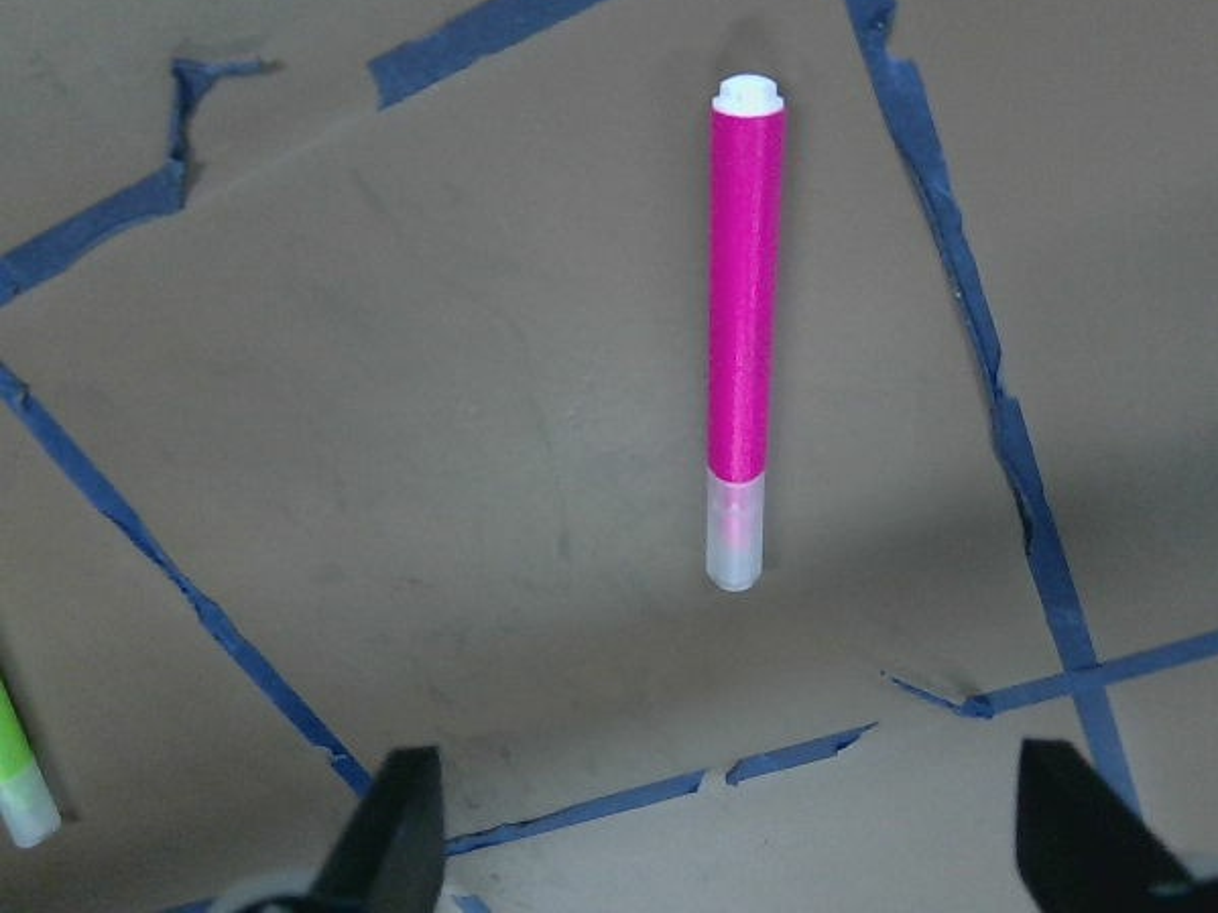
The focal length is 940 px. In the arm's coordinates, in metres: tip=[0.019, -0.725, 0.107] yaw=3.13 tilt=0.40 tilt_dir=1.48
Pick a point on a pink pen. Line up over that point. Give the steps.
Pink pen: at (747, 104)
Where the gripper would land: (712, 476)
Gap right in the picture ~ 0.006 m
Gap up in the picture ~ 0.094 m
Picture right, in the arm's axes = (cos(yaw), sin(yaw)) = (cos(3.13), sin(3.13)) = (-1.000, 0.012)
Picture up, in the arm's axes = (-sin(yaw), cos(yaw)) = (-0.012, -1.000)
Move = gap right * picture right + gap up * picture up = 0.006 * (-1.000, 0.012) + 0.094 * (-0.012, -1.000) = (-0.007, -0.094) m
Goal = tip + move = (0.019, -0.725) + (-0.007, -0.094) = (0.012, -0.819) m
Length of the move = sqrt((-0.007)**2 + (-0.094)**2) = 0.094 m
Lined up to begin with (within 0.02 m)? 0.094 >= 0.02, so no
